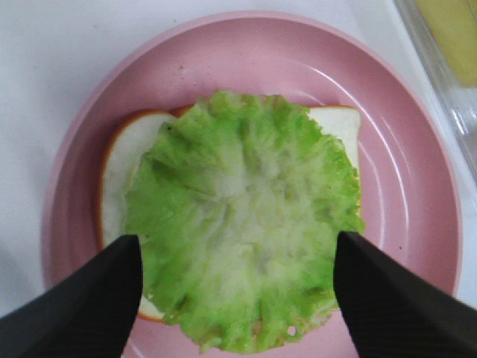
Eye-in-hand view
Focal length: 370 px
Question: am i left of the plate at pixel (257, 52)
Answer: yes

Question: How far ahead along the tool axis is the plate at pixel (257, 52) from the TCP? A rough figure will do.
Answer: 10 centimetres forward.

